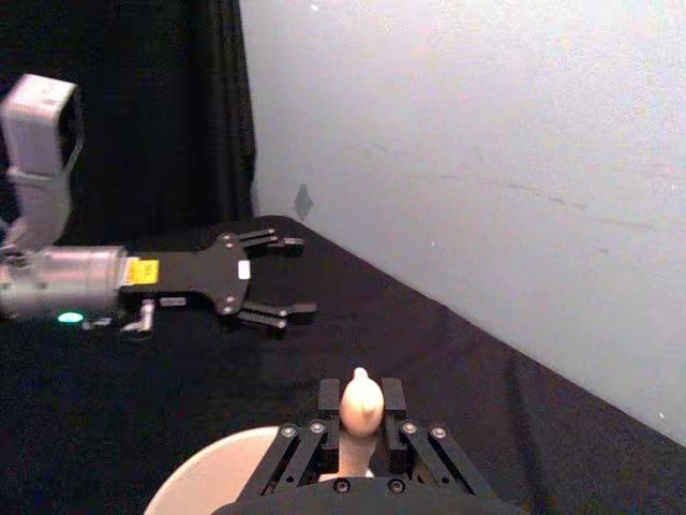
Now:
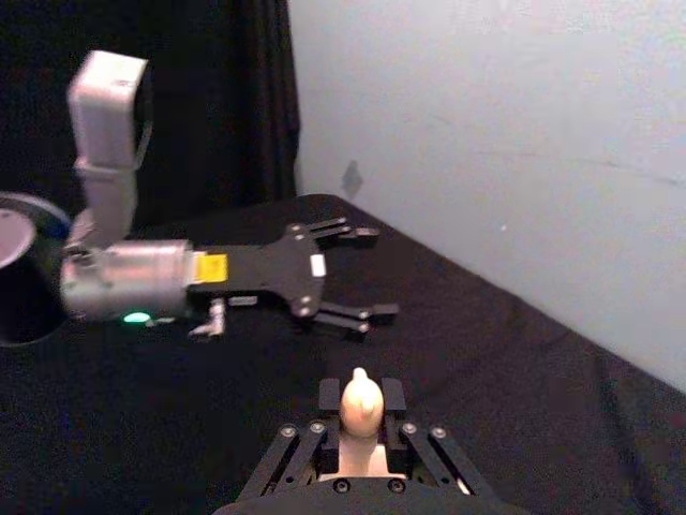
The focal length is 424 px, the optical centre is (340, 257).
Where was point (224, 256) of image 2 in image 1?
[156, 262]
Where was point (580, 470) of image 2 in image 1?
[482, 456]
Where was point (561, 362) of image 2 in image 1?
[478, 364]
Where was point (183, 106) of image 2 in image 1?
[141, 129]
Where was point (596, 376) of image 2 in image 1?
[508, 376]
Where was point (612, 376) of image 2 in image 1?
[522, 375]
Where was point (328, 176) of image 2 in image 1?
[282, 199]
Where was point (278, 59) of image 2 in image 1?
[234, 87]
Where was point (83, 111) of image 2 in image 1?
[12, 125]
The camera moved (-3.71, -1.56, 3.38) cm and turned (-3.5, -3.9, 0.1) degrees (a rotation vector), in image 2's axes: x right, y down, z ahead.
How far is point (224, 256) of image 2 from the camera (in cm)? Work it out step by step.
Same point in image 1: (156, 262)
Lens distortion: small
Corrected for the turn = (156, 262) rotated by (3.5, 3.9, -0.1) degrees = (189, 237)
Disparity in x = 189 − 224 = -35 px
Pixels from centre = 189 − 340 = -151 px
Depth = (focal length × move right − pixels from centre × move ahead) ÷ disparity = (424 × (-3.71) − (-151) × 3.38) ÷ (-35) = (-1573.04 − (-510.38)) ÷ (-35) = -1062.66 ÷ (-35) = 30.4 cm
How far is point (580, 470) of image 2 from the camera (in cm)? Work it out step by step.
Same point in image 1: (482, 456)
Lens distortion: small
Corrected for the turn = (482, 456) rotated by (3.5, 3.9, -0.1) degrees = (511, 430)
Disparity in x = 511 − 580 = -69 px
Pixels from centre = 511 − 340 = 171 px
Depth = (focal length × move right − pixels from centre × move ahead) ÷ disparity = (424 × (-3.71) − 171 × 3.38) ÷ (-69) = (-1573.04 − 577.98) ÷ (-69) = -2151.02 ÷ (-69) = 31.2 cm
